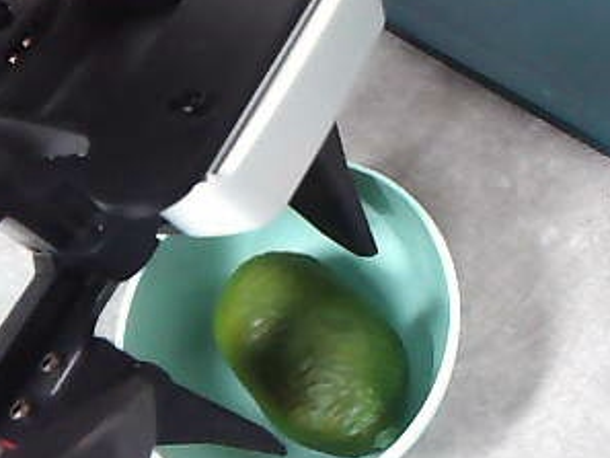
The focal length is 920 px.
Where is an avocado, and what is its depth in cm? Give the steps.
Pixel: (315, 352)
Edge pixels: (252, 400), (374, 309)
Size in the image = sqrt((374 - 252)^2 + (400 - 309)^2) = 152 px
True size: about 5.1 cm
Distance from the camera = focal length * true size / size in the image = 920 * 5.1 / 152 = 30.9 cm
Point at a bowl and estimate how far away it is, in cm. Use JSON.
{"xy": [436, 282], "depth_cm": 33.0}
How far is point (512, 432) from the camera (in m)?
0.34
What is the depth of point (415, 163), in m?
0.39
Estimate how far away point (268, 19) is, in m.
0.18
